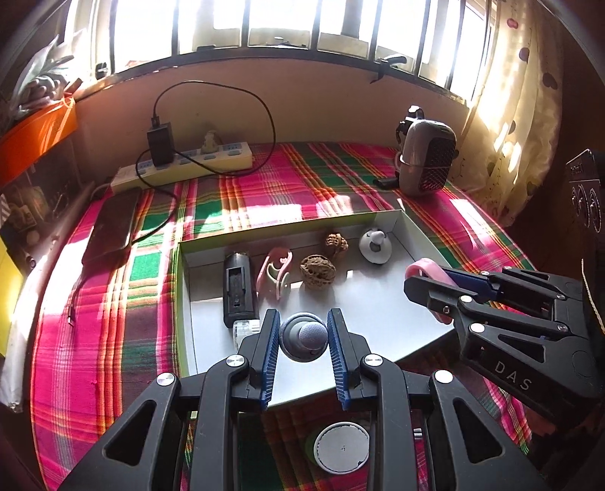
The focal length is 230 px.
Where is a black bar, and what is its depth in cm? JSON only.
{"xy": [238, 288], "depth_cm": 17.8}
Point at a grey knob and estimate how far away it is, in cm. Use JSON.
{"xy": [304, 337], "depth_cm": 9.6}
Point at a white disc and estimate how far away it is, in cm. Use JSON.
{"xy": [342, 448], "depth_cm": 9.6}
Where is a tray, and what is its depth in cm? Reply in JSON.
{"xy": [378, 302], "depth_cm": 20.6}
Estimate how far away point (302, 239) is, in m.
0.232
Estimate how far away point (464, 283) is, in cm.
13.0
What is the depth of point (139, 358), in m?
0.143
